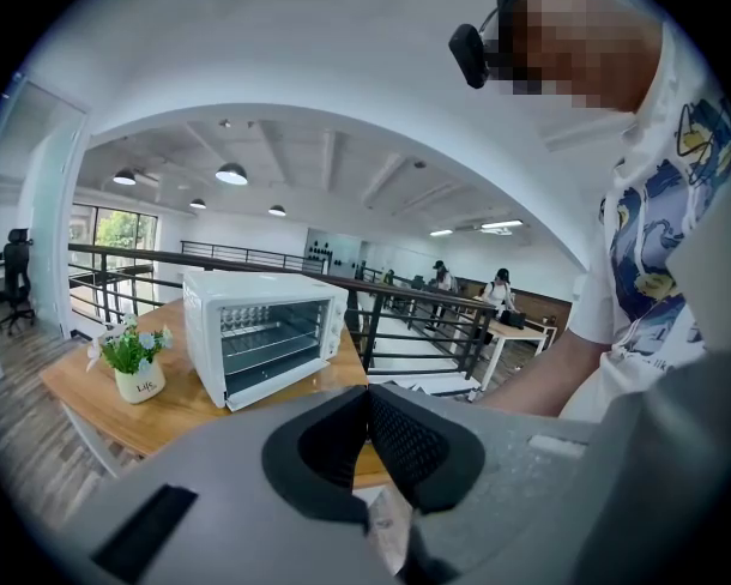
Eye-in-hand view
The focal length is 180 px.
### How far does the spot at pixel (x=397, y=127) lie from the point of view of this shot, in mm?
roughly 1100 mm

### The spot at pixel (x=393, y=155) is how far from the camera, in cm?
roughly 317.1 cm

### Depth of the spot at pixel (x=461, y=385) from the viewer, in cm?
roughly 176.4 cm

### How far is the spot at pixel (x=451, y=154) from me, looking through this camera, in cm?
roughly 124.1 cm

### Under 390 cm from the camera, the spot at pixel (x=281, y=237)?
no

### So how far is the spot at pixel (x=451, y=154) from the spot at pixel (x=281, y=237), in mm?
roughly 5982 mm

